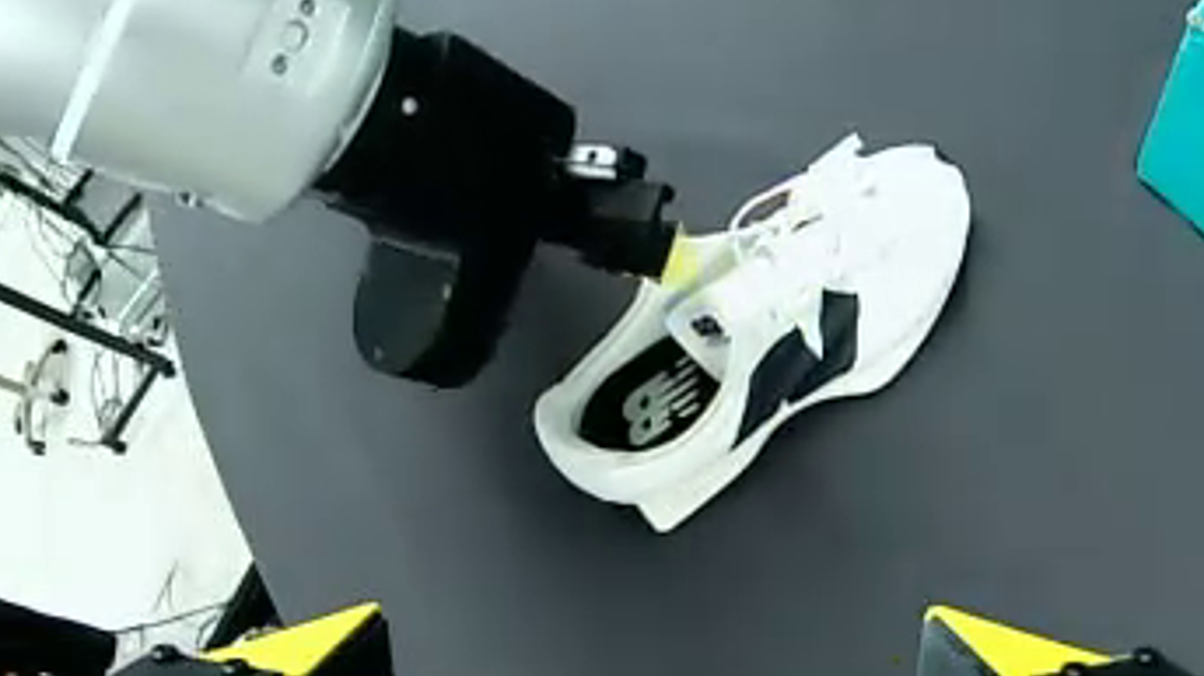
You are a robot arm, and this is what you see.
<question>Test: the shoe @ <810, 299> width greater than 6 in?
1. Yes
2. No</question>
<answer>2</answer>
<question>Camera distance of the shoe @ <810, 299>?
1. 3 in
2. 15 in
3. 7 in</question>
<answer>2</answer>
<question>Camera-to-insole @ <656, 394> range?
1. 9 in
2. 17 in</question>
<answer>2</answer>
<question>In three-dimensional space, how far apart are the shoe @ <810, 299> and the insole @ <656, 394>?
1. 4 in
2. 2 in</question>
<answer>1</answer>
